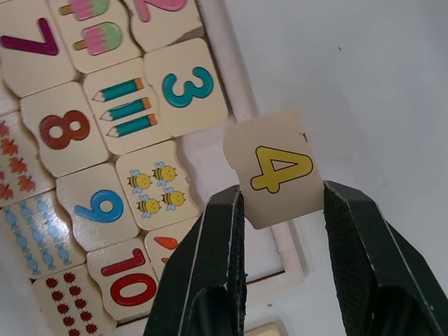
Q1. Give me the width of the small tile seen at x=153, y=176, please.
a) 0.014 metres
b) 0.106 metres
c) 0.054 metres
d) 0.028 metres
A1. d) 0.028 metres

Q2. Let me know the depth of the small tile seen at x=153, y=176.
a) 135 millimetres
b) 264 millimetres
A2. a) 135 millimetres

